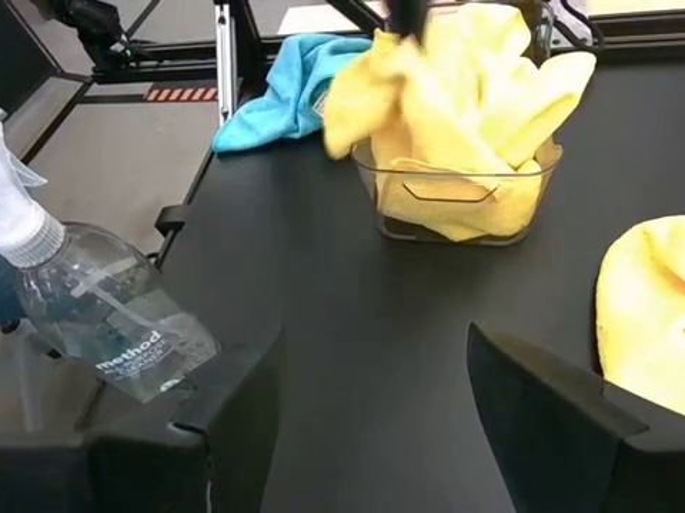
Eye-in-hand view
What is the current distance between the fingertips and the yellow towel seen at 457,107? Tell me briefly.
About 30.9 centimeters from the yellow towel seen at 457,107.
